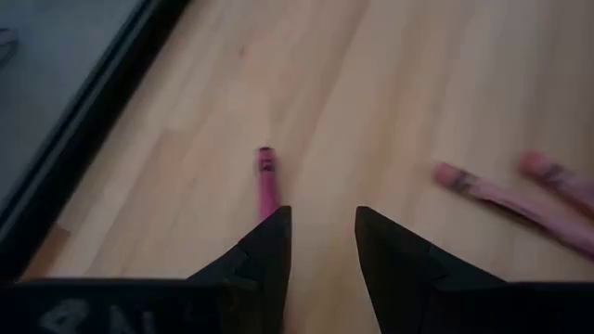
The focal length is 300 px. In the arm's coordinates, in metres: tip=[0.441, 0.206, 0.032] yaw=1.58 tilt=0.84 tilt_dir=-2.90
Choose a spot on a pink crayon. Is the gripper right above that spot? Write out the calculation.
Pink crayon: at (572, 232)
Going straight down, the gripper lands at: (337, 238)
Gap right in the picture ≈ 0.088 m
Gap up in the picture ≈ -0.004 m
Picture right, in the arm's axes = (cos(yaw), sin(yaw)) = (cos(1.58), sin(1.58)) = (-0.009, 1.000)
Picture up, in the arm's axes = (-sin(yaw), cos(yaw)) = (-1.000, -0.009)
Move = gap right * picture right + gap up * picture up = 0.088 * (-0.009, 1.000) + (-0.004) * (-1.000, -0.009) = (0.003, 0.088) m
Goal = tip + move = (0.441, 0.206) + (0.003, 0.088) = (0.444, 0.294) m
Distance to move = sqrt(0.003^2 + 0.088^2) = 0.088 m
Lined up (within 0.02 m)? 0.088 >= 0.02, so no
